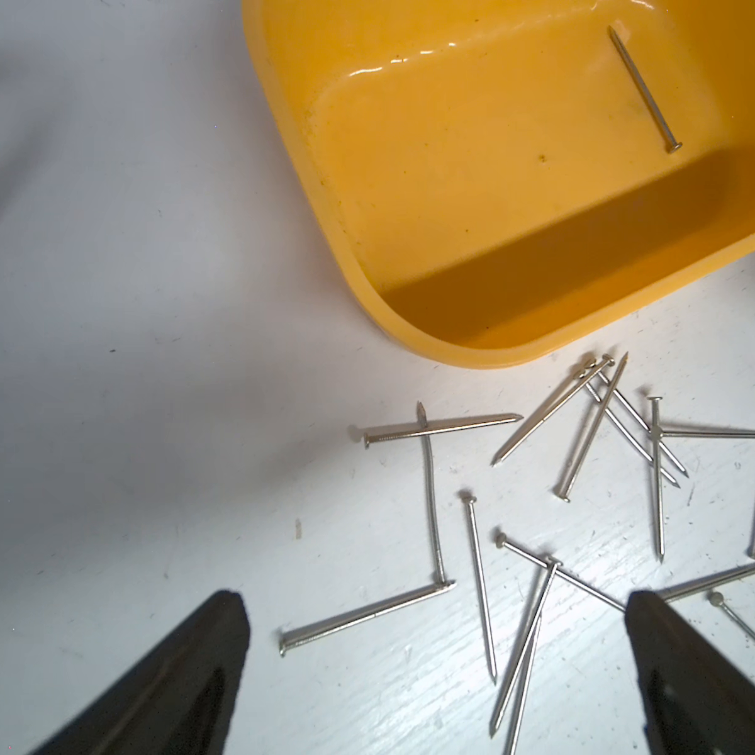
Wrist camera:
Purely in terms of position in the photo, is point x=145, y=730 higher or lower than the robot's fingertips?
Lower.

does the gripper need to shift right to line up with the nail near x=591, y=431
Yep.

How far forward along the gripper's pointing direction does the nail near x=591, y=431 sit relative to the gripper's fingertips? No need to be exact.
4 in.

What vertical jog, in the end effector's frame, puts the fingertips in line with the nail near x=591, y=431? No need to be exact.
Down 1 in.

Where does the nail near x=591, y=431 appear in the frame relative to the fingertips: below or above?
Above.

